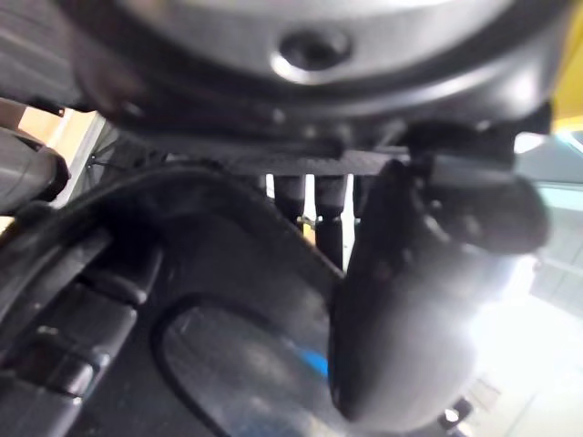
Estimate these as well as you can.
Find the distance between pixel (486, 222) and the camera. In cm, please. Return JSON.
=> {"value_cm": 5.0}
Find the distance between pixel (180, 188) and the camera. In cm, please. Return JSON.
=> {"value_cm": 9.3}
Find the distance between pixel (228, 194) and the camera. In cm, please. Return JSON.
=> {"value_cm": 9.8}
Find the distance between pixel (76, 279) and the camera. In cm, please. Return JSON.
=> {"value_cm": 10.3}
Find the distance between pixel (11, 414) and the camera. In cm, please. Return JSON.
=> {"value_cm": 7.0}
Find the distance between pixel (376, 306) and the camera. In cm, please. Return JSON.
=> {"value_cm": 6.3}
